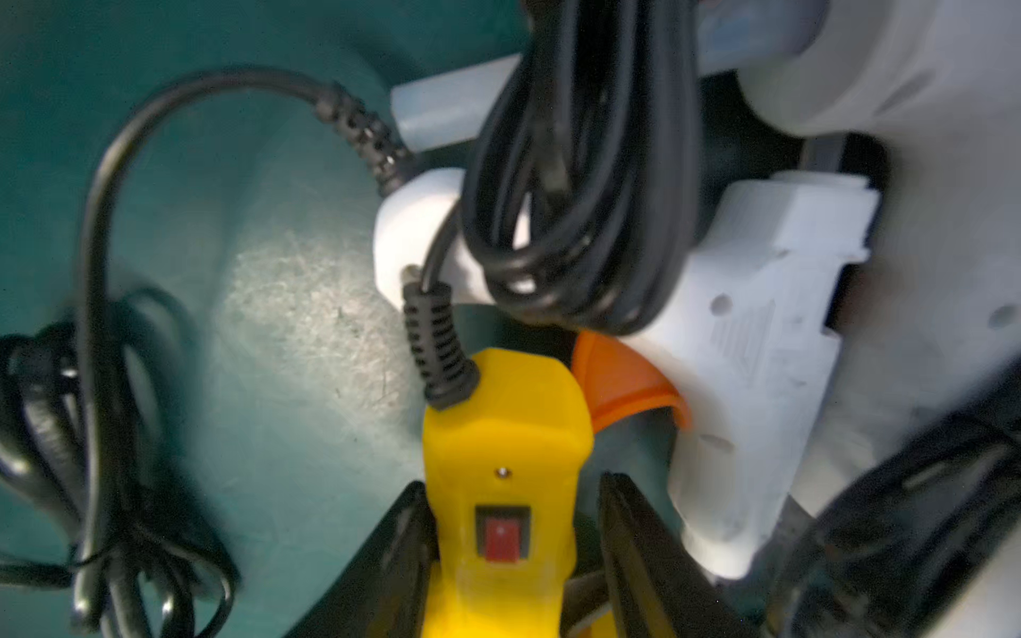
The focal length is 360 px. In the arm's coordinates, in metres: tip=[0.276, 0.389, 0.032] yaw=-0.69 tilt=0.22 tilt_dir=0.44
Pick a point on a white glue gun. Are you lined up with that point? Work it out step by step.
White glue gun: at (745, 342)
Where the gripper would land: (528, 513)
Error right in the image ≈ 0.046 m
Error up in the image ≈ 0.047 m
Image right, in the arm's axes = (cos(yaw), sin(yaw)) = (cos(-0.69), sin(-0.69)) = (0.771, -0.637)
Image up, in the arm's axes = (-sin(yaw), cos(yaw)) = (0.637, 0.771)
Move = error right * image right + error up * image up = 0.046 * (0.771, -0.637) + 0.047 * (0.637, 0.771) = (0.065, 0.007) m
Target = tip + move = (0.276, 0.389) + (0.065, 0.007) = (0.341, 0.396) m
Length of the move = sqrt(0.065^2 + 0.007^2) = 0.065 m
Lined up (within 0.02 m)? 0.065 >= 0.02, so no
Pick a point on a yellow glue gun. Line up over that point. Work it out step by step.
Yellow glue gun: at (499, 497)
Where the gripper would land: (528, 513)
Error right in the image ≈ -0.009 m
Error up in the image ≈ 0.022 m
Image right, in the arm's axes = (cos(yaw), sin(yaw)) = (cos(-0.69), sin(-0.69)) = (0.771, -0.637)
Image up, in the arm's axes = (-sin(yaw), cos(yaw)) = (0.637, 0.771)
Move = error right * image right + error up * image up = -0.009 * (0.771, -0.637) + 0.022 * (0.637, 0.771) = (0.007, 0.023) m
Target = tip + move = (0.276, 0.389) + (0.007, 0.023) = (0.283, 0.412) m
Length of the move = sqrt(0.007^2 + 0.023^2) = 0.024 m
Lined up before moving (within 0.02 m)? 0.024 >= 0.02, so no
